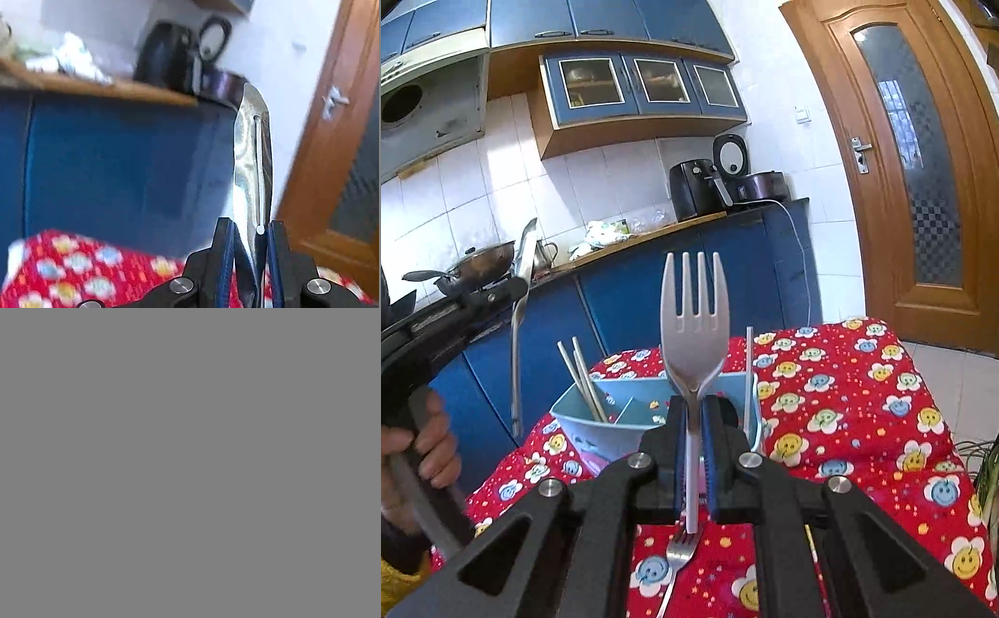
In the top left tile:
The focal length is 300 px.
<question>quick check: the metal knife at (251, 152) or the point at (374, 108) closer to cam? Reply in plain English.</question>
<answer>Of the metal knife at (251, 152) and the point at (374, 108), the camera is closer to the metal knife at (251, 152).</answer>
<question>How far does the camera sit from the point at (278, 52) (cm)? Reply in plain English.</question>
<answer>The depth of the point at (278, 52) is 149.3 cm.</answer>
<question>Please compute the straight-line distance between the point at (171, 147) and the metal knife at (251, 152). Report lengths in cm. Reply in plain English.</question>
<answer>Going straight from the point at (171, 147) to the metal knife at (251, 152) covers 91.6 cm.</answer>
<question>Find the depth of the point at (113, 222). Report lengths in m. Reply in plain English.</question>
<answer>The depth of the point at (113, 222) is 0.907 m.</answer>
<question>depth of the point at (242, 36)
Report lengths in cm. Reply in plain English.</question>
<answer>The point at (242, 36) appears at a camera distance of 159.1 cm.</answer>
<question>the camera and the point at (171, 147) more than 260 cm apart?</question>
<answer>nope</answer>
